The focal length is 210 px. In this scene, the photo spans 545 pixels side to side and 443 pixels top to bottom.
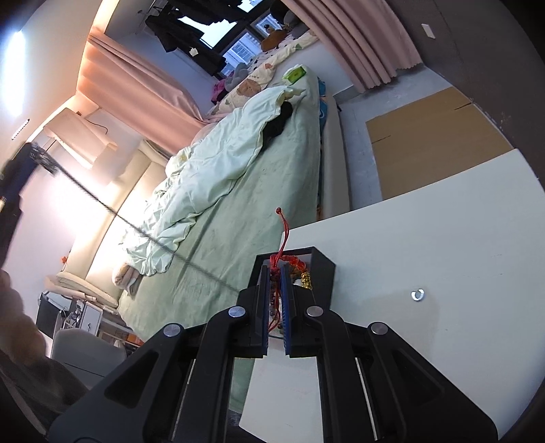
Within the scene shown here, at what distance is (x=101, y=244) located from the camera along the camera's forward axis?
1555 mm

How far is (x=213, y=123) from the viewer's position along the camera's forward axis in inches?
66.81

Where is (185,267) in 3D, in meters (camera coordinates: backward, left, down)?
(-0.647, 0.295, 0.164)

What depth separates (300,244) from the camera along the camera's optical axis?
35.3cm

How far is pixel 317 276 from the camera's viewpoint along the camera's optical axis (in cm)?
23.9

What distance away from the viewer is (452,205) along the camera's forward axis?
0.188 metres

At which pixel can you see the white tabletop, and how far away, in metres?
(442, 255), 0.174 metres

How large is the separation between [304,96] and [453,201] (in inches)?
33.81

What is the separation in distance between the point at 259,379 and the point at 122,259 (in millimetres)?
1350

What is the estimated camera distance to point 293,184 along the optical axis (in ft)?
1.675

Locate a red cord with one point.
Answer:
[284,238]

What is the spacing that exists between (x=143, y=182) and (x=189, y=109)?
1.035 metres

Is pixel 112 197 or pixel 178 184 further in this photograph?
pixel 112 197

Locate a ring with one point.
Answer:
[417,294]

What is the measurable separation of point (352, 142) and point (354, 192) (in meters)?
0.403

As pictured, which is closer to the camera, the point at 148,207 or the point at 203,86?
the point at 148,207

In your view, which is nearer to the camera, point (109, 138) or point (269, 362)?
point (269, 362)

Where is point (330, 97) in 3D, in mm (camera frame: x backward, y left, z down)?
(-1230, -392, -828)

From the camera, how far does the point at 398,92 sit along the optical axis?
103.9cm

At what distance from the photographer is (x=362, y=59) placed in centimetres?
101.6
